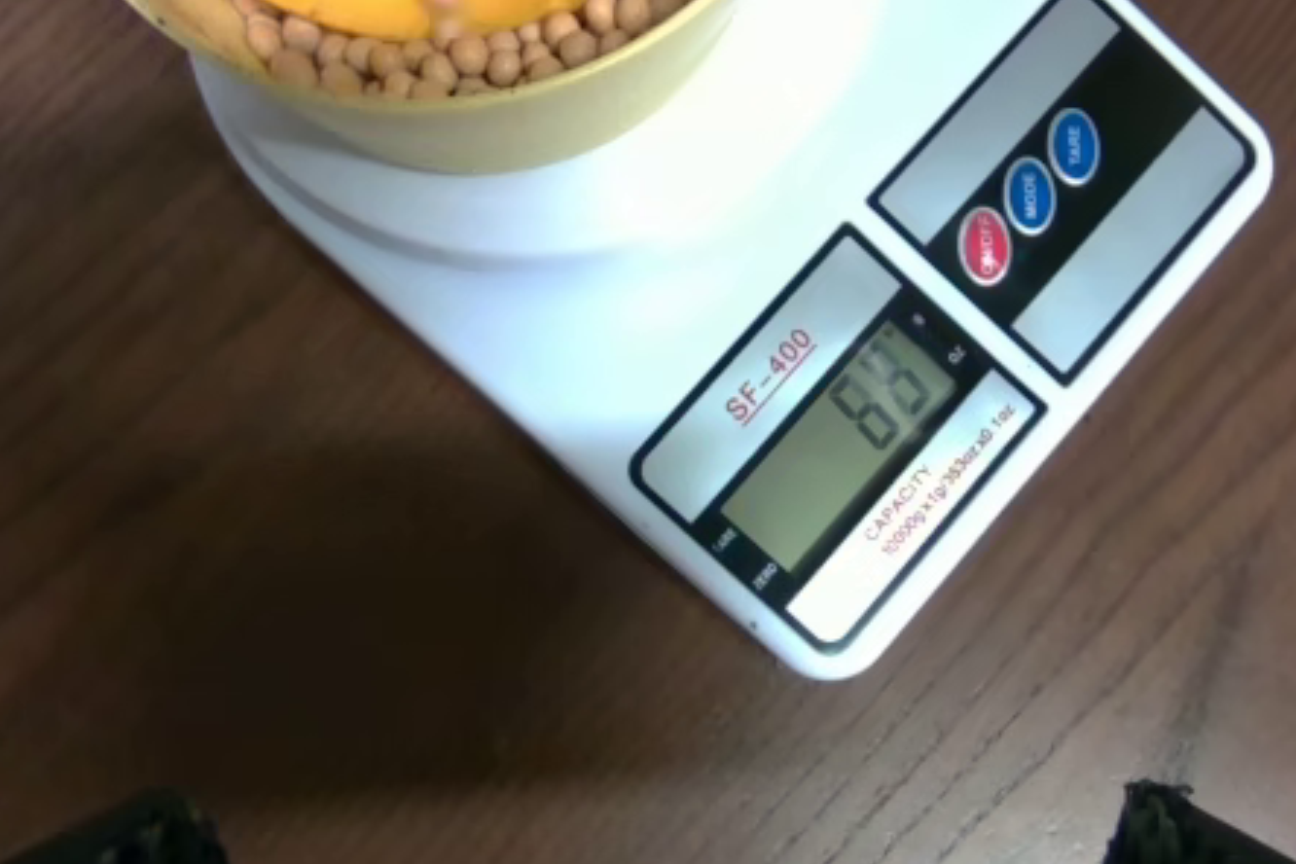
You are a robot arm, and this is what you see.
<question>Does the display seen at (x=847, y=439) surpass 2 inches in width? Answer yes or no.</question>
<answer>No.</answer>
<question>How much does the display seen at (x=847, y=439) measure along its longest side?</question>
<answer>About 2.0 inches.</answer>
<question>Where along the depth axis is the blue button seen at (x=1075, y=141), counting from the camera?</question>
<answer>About 7.5 inches.</answer>
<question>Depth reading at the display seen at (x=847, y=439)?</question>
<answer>About 7.1 inches.</answer>
